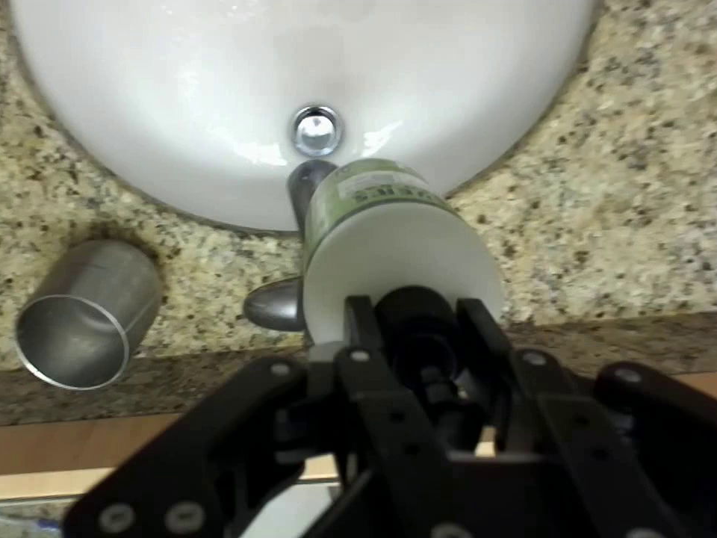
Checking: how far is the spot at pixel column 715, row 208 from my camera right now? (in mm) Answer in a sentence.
The estimated depth of the spot at pixel column 715, row 208 from the camera is 471 millimeters.
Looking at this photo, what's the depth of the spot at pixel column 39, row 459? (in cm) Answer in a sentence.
Along the camera's viewing axis, the spot at pixel column 39, row 459 is 39.4 centimeters out.
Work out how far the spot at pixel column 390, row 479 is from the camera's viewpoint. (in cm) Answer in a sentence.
The spot at pixel column 390, row 479 sits 8.1 centimeters from the camera.
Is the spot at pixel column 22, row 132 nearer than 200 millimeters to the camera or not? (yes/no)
no
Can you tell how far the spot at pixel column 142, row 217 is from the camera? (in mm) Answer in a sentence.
From the viewpoint of this photo, the spot at pixel column 142, row 217 is 443 millimeters away.
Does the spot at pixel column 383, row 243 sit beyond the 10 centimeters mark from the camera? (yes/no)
yes
